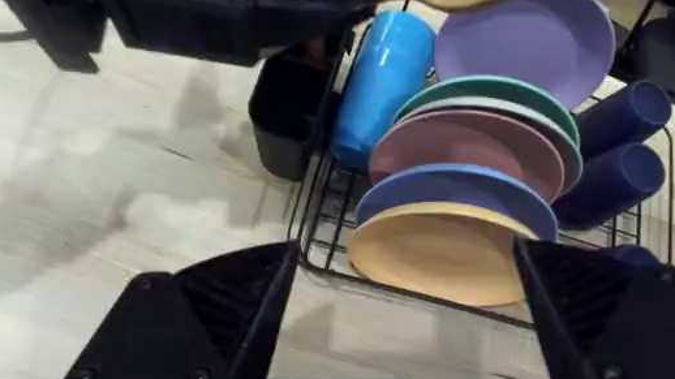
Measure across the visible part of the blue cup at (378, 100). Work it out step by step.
Real size ~ 16.1 cm
Opposite edges: (352, 167), (412, 14)
Size in the image = sqrt((412 - 352)**2 + (167 - 14)**2) = 164 px
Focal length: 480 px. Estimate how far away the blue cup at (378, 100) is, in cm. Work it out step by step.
Distance = focal length * real size / size in the image = 480 * 16.1 / 164 = 47.1 cm
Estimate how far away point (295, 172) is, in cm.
43.5
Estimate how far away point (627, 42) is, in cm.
136.3
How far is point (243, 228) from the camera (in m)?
0.46
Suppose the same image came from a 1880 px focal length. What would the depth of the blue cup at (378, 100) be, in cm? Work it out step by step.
Distance = focal length * real size / size in the image = 1880 * 16.1 / 164 = 184.6 cm
